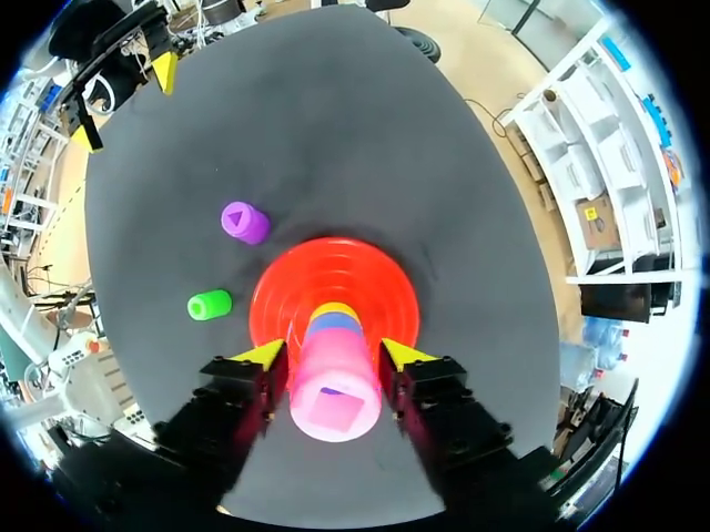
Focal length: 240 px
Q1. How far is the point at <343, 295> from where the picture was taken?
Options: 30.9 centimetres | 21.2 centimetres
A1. 21.2 centimetres

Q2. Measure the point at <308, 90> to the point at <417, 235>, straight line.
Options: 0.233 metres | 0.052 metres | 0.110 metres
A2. 0.233 metres

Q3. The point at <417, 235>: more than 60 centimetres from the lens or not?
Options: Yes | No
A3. No

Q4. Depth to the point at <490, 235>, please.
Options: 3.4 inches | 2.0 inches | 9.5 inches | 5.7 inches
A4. 9.5 inches

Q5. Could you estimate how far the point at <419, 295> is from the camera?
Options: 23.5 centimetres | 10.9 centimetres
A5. 23.5 centimetres

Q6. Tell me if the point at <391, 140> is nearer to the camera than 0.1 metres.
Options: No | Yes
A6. No

